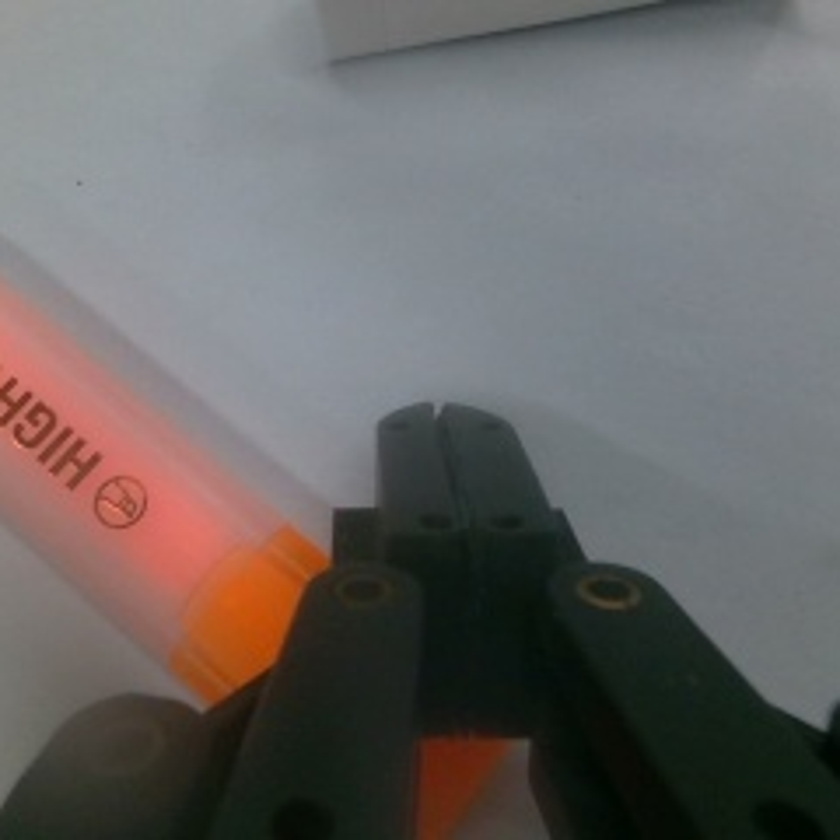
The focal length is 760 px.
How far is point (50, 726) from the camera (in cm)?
10.8
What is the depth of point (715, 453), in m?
0.115
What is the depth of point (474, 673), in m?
0.075
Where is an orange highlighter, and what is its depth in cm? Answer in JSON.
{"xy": [194, 565], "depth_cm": 10.0}
